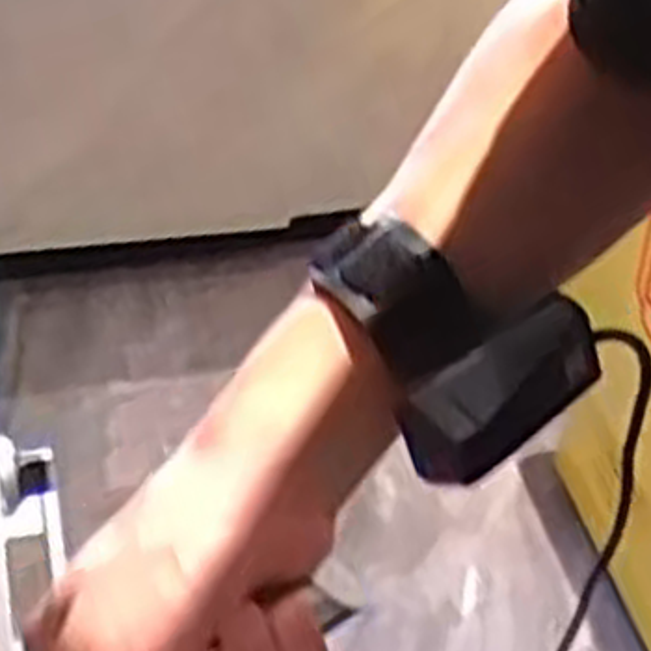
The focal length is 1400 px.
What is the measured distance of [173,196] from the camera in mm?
2048

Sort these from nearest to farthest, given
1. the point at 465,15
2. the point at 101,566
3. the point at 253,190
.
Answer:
the point at 101,566 < the point at 465,15 < the point at 253,190

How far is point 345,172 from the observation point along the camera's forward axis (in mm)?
2102

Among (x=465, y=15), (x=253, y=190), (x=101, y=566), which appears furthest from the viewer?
(x=253, y=190)

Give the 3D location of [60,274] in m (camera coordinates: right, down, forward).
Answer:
(-0.443, -0.086, 2.333)

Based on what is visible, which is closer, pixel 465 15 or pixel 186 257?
pixel 465 15

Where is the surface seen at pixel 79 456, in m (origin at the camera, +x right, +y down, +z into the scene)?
(-0.352, 0.186, 2.013)

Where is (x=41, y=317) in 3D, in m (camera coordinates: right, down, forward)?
(-0.449, -0.014, 2.211)

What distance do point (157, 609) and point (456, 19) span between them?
157.7cm

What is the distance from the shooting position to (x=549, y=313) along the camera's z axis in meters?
0.450

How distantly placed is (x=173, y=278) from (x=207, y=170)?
1.056ft

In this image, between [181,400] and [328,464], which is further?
[181,400]

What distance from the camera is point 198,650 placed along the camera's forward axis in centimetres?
42.8

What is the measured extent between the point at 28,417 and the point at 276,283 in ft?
1.421

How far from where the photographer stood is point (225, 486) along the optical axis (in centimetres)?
43.5

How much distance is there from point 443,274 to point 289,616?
0.119m

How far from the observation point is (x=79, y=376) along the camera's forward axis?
210.2cm

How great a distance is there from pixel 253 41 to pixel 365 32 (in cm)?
15.3

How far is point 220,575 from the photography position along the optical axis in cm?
42.7

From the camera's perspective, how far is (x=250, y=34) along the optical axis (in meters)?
1.868

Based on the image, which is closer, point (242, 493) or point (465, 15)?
point (242, 493)

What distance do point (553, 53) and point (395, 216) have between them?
0.075m

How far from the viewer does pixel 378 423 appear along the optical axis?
46.1 cm
